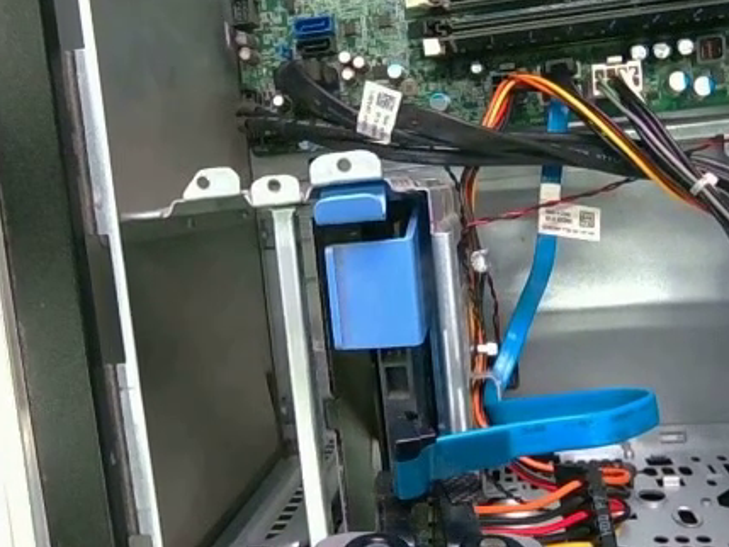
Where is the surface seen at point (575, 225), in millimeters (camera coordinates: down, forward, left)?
(-18, 251, -79)

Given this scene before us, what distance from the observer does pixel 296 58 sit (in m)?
0.30

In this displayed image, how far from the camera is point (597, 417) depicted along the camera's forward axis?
182 millimetres

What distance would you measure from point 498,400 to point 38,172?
15.8 centimetres

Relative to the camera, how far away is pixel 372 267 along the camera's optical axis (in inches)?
6.45

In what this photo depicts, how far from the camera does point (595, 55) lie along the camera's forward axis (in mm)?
269

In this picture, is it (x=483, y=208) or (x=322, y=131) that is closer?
(x=322, y=131)

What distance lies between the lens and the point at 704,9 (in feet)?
0.83

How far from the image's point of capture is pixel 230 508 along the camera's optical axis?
26.0 centimetres

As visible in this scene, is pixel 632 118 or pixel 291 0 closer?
pixel 632 118

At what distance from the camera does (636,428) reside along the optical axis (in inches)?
7.14

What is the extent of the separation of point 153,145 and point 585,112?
0.491 feet

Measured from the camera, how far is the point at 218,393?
264 millimetres

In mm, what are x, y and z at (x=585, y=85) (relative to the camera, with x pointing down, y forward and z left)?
(-76, 268, -90)

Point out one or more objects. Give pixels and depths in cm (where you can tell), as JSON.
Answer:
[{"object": "blue flat cable", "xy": [553, 422]}, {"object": "disk", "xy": [369, 286], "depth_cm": 16.5}]

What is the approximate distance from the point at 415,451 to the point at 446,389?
0.057ft

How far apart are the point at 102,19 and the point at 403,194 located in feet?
0.35

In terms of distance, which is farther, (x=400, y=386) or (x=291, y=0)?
(x=291, y=0)
